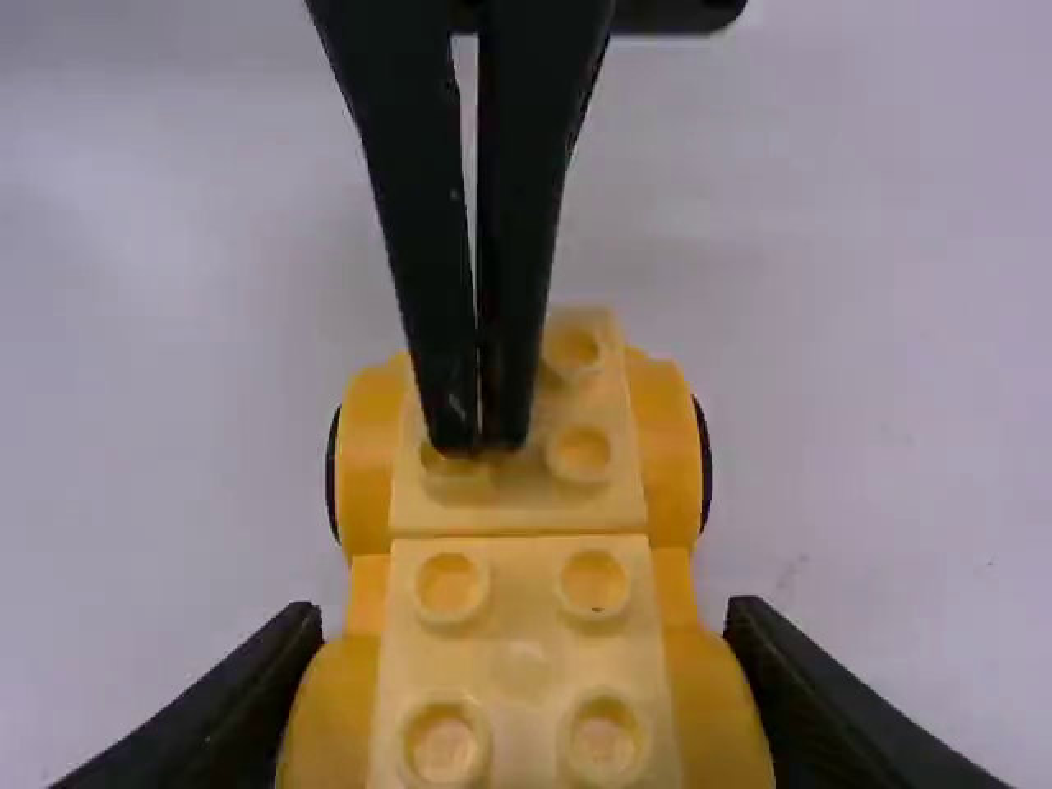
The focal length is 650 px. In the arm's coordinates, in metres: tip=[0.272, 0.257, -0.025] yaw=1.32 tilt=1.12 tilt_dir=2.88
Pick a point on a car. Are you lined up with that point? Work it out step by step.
Car: at (518, 576)
Going straight down, the gripper lands at: (532, 638)
Offset right in the image ≈ -0.002 m
Offset up in the image ≈ 0.000 m
Image right, in the arm's axes = (cos(yaw), sin(yaw)) = (cos(1.32), sin(1.32)) = (0.248, 0.969)
Image up, in the arm's axes = (-sin(yaw), cos(yaw)) = (-0.969, 0.248)
Move = offset right * image right + offset up * image up = -0.002 * (0.248, 0.969) + 0.000 * (-0.969, 0.248) = (0.000, -0.002) m
Target = tip + move = (0.272, 0.257) + (0.000, -0.002) = (0.272, 0.255) m
Distance to move = sqrt(0.000^2 + (-0.002)^2) = 0.002 m
Lined up (within 0.02 m)? 0.002 < 0.02, so yes
